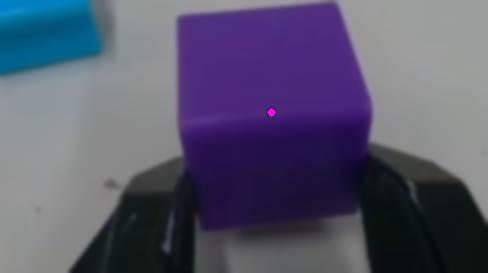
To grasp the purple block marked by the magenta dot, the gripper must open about 1.1 inches.
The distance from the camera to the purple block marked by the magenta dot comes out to 3.4 inches.
